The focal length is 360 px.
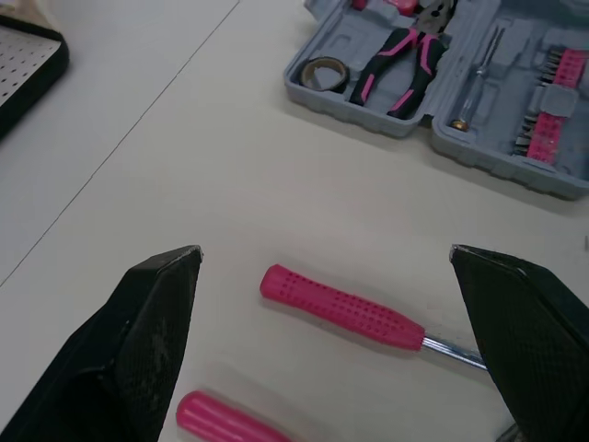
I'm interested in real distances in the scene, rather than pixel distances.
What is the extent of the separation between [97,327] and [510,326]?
3.13 inches

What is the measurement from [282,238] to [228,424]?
4.49 inches

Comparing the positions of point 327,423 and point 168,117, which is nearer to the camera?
point 327,423

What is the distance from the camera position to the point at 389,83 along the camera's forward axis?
0.959ft

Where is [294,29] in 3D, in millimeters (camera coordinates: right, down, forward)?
(0, -183, 342)

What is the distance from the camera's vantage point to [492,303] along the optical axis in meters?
0.081

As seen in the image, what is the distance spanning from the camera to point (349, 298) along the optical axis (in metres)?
0.216

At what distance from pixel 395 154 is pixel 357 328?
0.440 feet

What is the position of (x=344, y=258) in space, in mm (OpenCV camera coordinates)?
(33, 23, 239)

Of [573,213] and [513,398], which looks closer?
[513,398]

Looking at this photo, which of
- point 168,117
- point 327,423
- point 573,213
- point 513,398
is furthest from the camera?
point 168,117

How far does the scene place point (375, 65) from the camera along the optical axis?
29.2 cm

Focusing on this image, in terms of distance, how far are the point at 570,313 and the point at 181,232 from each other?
230mm

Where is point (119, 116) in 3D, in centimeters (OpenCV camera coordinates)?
(-14.9, -9.1, 30.9)

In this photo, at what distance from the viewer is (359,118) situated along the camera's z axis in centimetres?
27.8

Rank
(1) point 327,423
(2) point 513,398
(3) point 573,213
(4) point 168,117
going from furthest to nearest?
(4) point 168,117
(3) point 573,213
(1) point 327,423
(2) point 513,398

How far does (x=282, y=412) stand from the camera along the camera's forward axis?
20.3cm

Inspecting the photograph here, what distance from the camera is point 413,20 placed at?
32.3 centimetres

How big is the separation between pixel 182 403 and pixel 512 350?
0.175 meters

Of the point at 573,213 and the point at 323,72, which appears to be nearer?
the point at 573,213

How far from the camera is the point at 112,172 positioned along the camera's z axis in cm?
28.3

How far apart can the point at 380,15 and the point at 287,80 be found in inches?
4.57

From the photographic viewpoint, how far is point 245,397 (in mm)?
207
